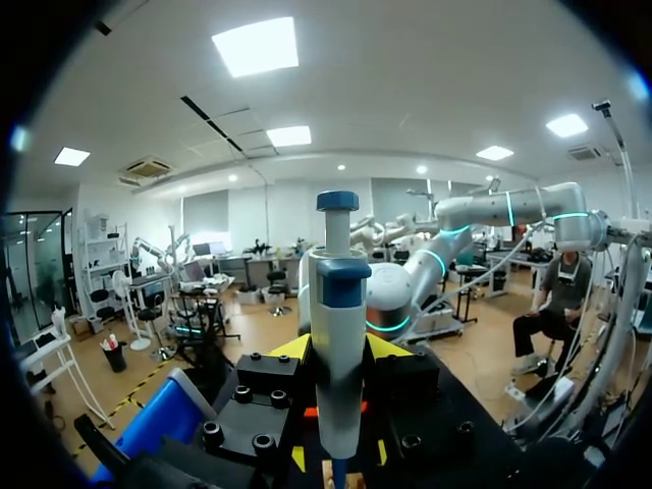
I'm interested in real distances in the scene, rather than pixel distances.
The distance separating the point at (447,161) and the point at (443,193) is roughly 191cm.
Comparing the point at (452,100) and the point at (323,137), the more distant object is the point at (323,137).
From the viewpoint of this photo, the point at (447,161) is 363cm away.
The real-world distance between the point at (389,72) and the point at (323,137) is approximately 168cm.
